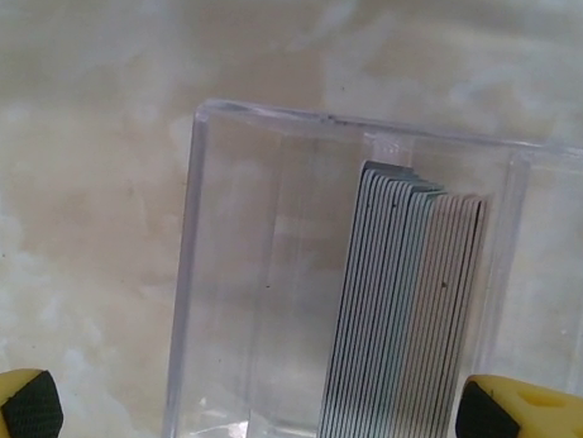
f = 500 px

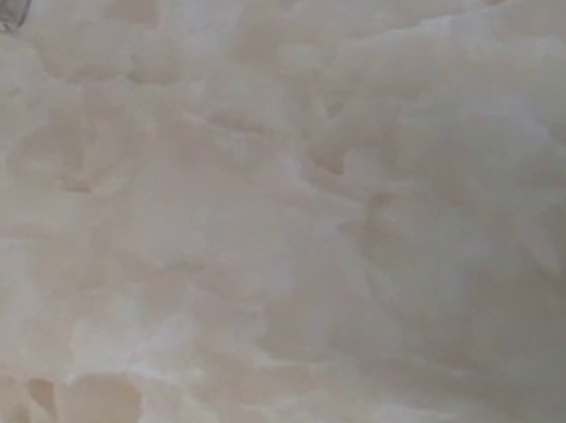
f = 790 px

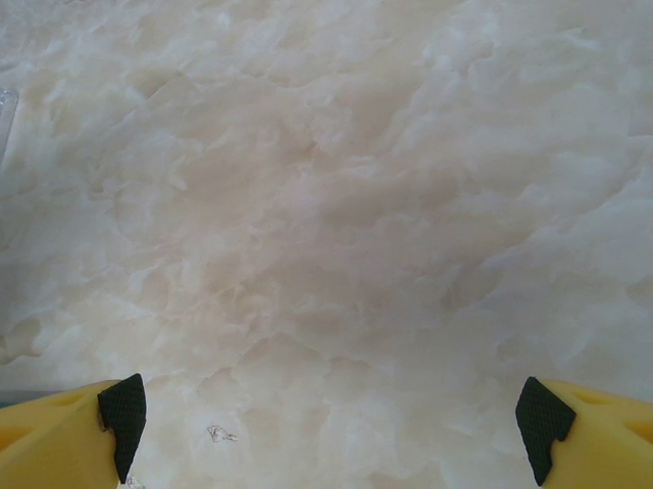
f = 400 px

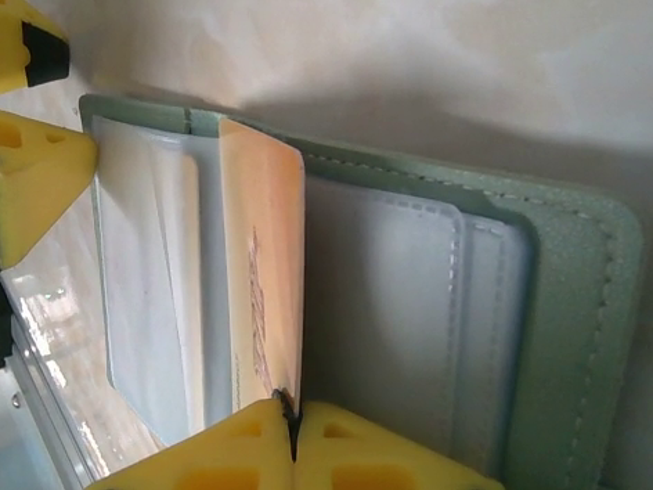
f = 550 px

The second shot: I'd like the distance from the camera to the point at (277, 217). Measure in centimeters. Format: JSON {"estimate_cm": 24.8}
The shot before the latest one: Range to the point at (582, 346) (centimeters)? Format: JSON {"estimate_cm": 15.5}
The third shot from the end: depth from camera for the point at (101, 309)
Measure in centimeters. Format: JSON {"estimate_cm": 25.0}
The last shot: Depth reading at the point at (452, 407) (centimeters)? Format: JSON {"estimate_cm": 8.8}
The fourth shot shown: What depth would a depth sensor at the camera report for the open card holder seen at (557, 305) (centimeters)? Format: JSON {"estimate_cm": 7.4}
